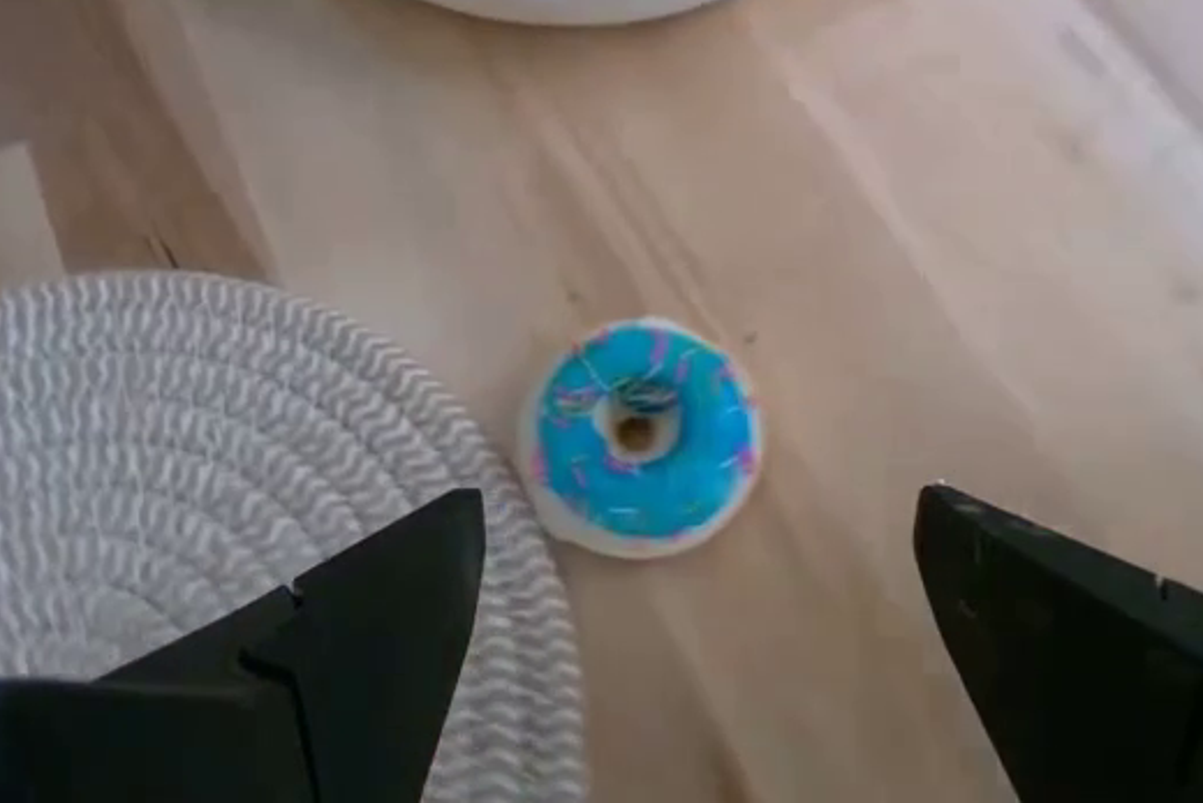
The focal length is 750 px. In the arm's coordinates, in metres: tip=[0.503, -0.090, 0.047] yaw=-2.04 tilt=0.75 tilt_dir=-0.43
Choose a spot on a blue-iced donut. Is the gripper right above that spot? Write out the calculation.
Blue-iced donut: at (644, 433)
Spot straight below the gripper: (700, 570)
Error right in the picture ≈ -0.011 m
Error up in the picture ≈ 0.024 m
Picture right, in the arm's axes = (cos(yaw), sin(yaw)) = (cos(-2.04), sin(-2.04)) = (-0.452, -0.892)
Picture up, in the arm's axes = (-sin(yaw), cos(yaw)) = (0.892, -0.452)
Move = error right * picture right + error up * picture up = -0.011 * (-0.452, -0.892) + 0.024 * (0.892, -0.452) = (0.026, -0.001) m
New position = tip + move = (0.503, -0.090) + (0.026, -0.001) = (0.529, -0.091) m
Distance to move = sqrt(0.026^2 + (-0.001)^2) = 0.026 m
Lined up (within 0.02 m)? 0.026 >= 0.02, so no
